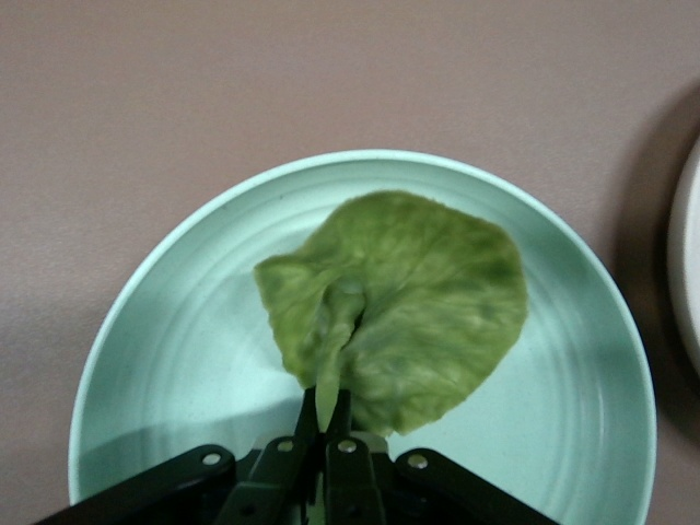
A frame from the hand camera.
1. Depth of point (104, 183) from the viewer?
It's roughly 15.7 centimeters from the lens.
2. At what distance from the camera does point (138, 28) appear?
Maybe 16.0 centimeters.
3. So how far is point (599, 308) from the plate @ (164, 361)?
It's about 16.4 centimeters.
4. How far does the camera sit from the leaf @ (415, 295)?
I'd estimate 15.6 centimeters.
